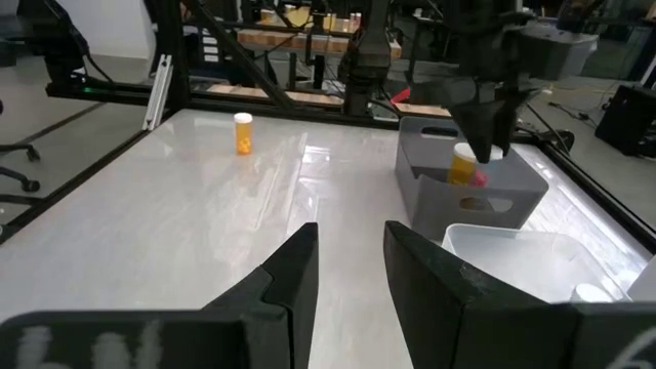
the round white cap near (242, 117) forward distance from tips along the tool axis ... 41.4 centimetres
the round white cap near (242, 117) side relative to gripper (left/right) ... left
